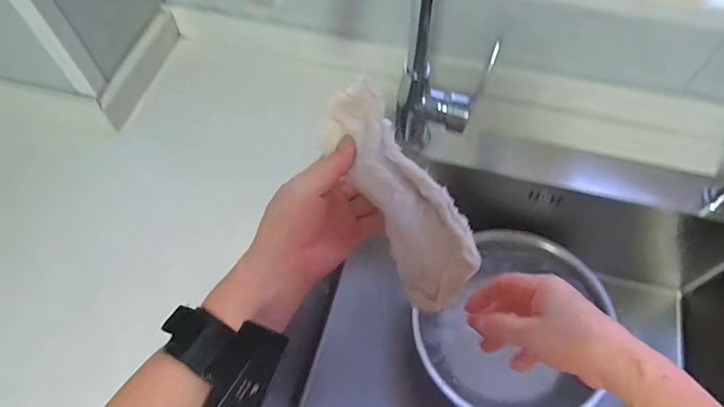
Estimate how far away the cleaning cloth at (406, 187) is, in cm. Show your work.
Opposite edges: (339, 93), (455, 298)
Actual size ~ 18.1 cm
Size in the image = sqrt((455 - 339)**2 + (298 - 93)**2) = 236 px
Focal length ~ 460 px
Distance = focal length * actual size / size in the image = 460 * 18.1 / 236 = 35.3 cm
